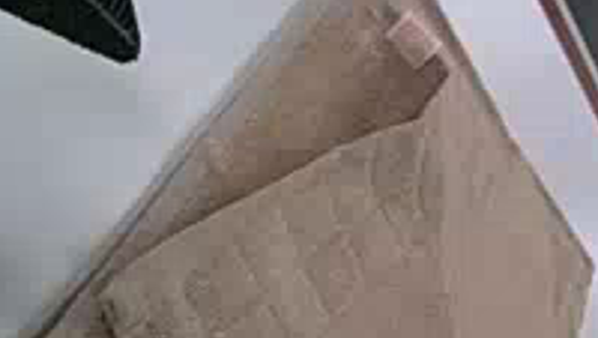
**Question:** The spot at (429, 160) and the towel at (354, 297): which one is nearer to the camera?
**Answer:** towel at (354, 297)

**Question:** What depth would a depth sensor at the camera report for the spot at (405, 4) (cm)?
**Answer:** 40.3

**Question:** which one closer to camera, the spot at (91, 198) or the spot at (231, 19)?
**Answer:** spot at (91, 198)

**Question:** Checking: how far is the spot at (405, 4) from the towel at (354, 297) (cm)?
**Answer:** 19.4

**Question:** If I drew a straight line from the spot at (91, 198) to the spot at (231, 19), how long would it be (cm)?
**Answer:** 11.2

**Question:** How much distance separates the camera from the spot at (381, 169) (cm)?
**Answer:** 32.8

**Question:** Of the spot at (124, 133) and the spot at (503, 109), which lies nearer to the camera?
**Answer:** spot at (124, 133)

**Question:** I need the actual distance from the spot at (124, 133) to the spot at (503, 109), not the on-screen one. (in cm)
**Answer:** 31.6

